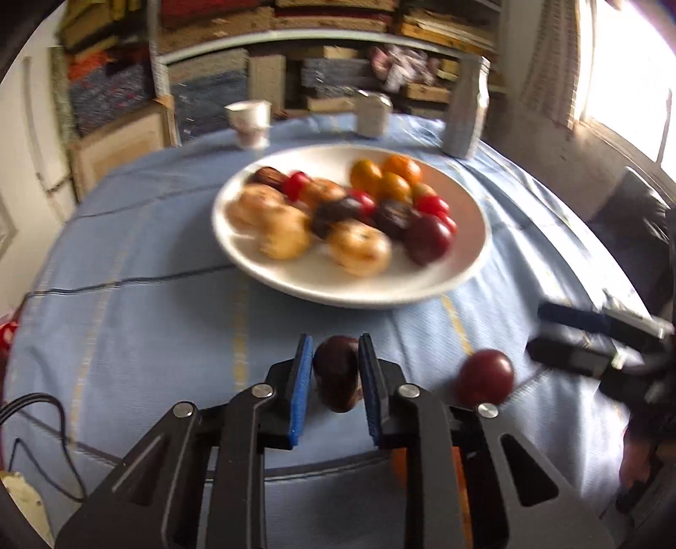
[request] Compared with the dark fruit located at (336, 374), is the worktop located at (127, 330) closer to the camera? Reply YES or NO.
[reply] NO
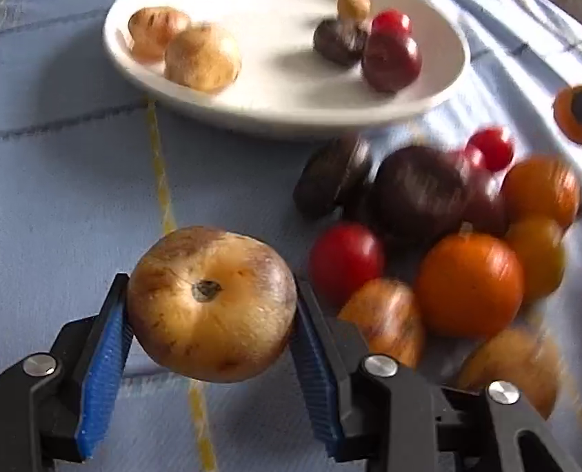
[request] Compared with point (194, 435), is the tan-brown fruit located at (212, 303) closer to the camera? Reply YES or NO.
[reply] YES
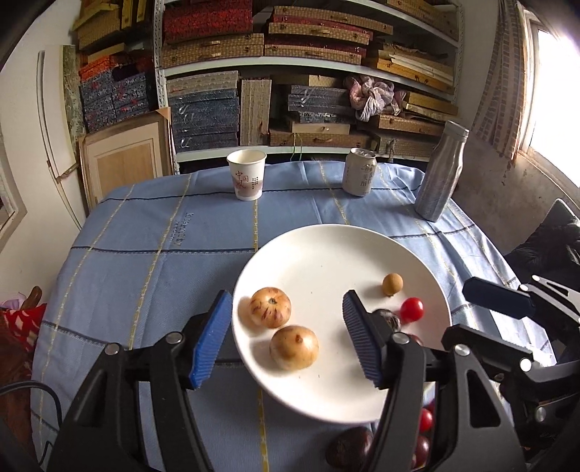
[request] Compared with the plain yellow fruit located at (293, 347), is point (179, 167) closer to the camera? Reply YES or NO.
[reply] NO
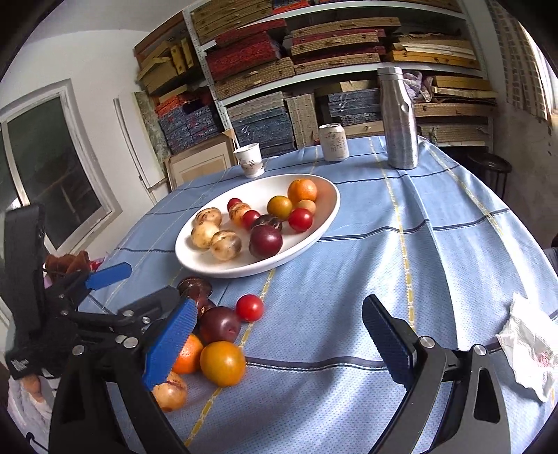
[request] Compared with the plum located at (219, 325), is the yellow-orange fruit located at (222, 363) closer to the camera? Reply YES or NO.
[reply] YES
